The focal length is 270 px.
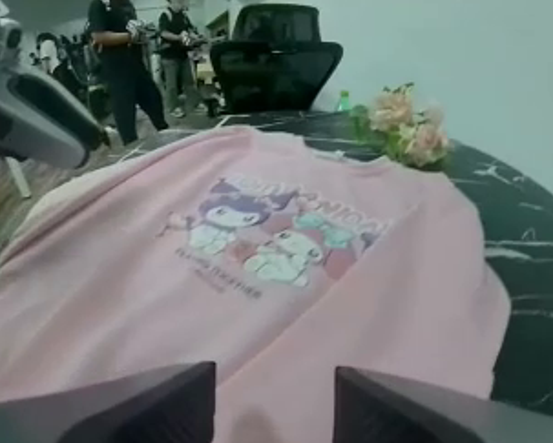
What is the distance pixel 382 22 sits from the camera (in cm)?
104.9

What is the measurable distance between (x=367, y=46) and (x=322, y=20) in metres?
0.573

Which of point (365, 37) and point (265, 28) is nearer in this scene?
point (265, 28)

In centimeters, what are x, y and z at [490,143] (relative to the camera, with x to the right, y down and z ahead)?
(66.0, -24.8, 71.4)

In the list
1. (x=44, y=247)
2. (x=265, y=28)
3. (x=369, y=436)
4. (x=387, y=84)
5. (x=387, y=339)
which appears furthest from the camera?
(x=387, y=84)

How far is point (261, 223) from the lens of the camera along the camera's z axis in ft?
0.890

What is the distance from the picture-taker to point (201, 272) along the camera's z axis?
21.5 cm

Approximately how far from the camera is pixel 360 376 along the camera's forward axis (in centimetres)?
8.5

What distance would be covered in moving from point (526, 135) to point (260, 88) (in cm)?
97.0

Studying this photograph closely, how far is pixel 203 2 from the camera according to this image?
150.60 inches

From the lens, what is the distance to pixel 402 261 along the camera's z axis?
8.73 inches

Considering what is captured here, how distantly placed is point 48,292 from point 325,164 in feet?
1.150

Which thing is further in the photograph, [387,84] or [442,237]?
[387,84]

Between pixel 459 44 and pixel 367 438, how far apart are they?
1.096m

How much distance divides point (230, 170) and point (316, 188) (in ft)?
0.399

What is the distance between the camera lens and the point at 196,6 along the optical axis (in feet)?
12.551

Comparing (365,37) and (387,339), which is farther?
(365,37)

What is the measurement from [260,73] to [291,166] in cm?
83.3

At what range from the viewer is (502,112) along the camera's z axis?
648 millimetres

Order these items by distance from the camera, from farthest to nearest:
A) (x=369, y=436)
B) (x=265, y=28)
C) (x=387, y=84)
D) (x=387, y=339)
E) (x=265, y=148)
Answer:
(x=387, y=84)
(x=265, y=28)
(x=265, y=148)
(x=387, y=339)
(x=369, y=436)

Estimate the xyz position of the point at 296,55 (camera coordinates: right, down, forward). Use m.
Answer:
(0.075, -0.633, 0.962)

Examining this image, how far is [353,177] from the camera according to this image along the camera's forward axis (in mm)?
354

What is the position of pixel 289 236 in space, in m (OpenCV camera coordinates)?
(0.012, 0.014, 0.256)
